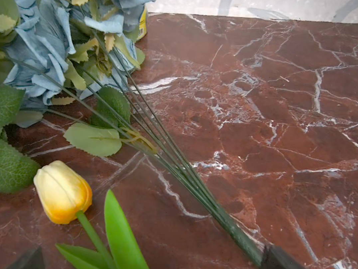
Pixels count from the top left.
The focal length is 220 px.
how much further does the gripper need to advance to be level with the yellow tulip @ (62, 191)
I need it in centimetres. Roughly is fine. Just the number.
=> 6
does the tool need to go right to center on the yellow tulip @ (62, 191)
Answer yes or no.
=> No
